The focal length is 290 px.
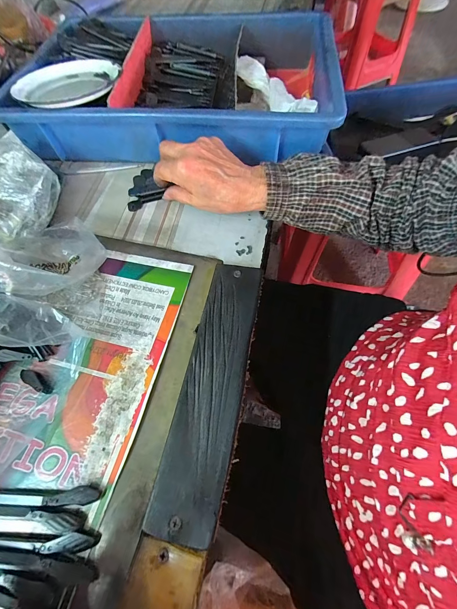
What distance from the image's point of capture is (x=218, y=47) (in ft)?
1.58

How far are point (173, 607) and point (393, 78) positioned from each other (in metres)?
2.19

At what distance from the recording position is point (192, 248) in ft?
1.07

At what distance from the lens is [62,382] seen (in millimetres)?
258

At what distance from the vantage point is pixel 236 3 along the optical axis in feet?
2.42

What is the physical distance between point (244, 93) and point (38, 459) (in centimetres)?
52.7

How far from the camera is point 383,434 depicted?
262 mm

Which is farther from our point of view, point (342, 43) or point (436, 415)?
point (342, 43)

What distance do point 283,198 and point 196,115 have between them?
14.1cm

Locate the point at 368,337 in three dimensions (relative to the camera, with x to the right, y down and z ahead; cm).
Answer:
(17.7, 4.1, 37.5)

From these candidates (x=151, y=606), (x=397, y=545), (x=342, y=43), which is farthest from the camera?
(x=342, y=43)

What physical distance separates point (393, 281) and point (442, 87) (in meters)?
0.42

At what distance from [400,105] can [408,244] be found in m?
0.46

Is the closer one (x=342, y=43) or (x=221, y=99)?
(x=221, y=99)

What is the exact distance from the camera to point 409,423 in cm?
22.6

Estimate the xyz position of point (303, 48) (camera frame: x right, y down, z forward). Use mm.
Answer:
(134, -464, 494)

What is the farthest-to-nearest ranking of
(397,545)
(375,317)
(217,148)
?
(375,317), (217,148), (397,545)

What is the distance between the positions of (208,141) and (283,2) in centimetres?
77.9

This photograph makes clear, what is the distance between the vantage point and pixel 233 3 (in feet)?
2.43

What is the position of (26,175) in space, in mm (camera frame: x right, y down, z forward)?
(-226, -145, 306)

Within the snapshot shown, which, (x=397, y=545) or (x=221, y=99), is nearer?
(x=397, y=545)

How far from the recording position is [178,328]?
0.911 ft

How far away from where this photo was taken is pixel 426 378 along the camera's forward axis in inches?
8.75
